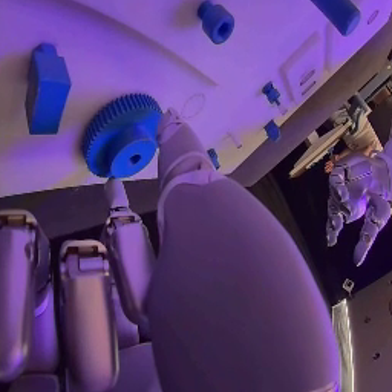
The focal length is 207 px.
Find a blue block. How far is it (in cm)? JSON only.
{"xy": [46, 86], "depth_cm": 6.4}
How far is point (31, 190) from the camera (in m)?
0.139
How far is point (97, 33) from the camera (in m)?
0.078
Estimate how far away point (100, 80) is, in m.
0.101
